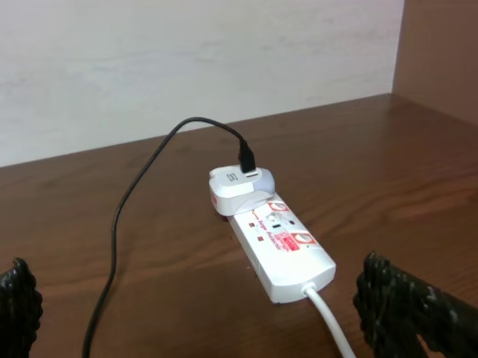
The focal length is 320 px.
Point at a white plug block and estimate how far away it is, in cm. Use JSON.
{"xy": [293, 265], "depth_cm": 28.1}
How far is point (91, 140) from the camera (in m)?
0.603
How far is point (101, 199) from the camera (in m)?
0.460
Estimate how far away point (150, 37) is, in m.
0.538
